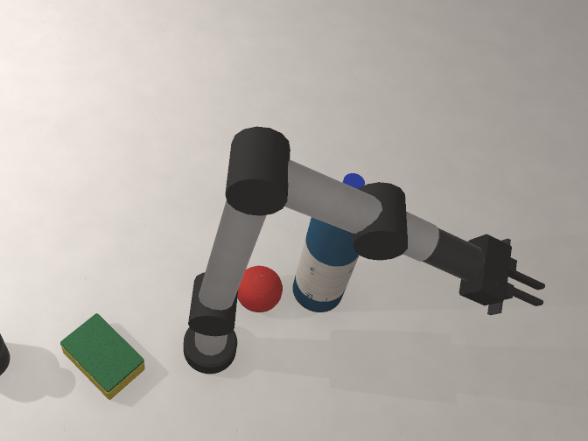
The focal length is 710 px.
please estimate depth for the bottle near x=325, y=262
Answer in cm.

108

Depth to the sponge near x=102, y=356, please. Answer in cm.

108

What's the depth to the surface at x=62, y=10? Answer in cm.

154

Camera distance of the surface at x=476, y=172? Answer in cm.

143

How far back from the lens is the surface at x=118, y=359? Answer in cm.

108

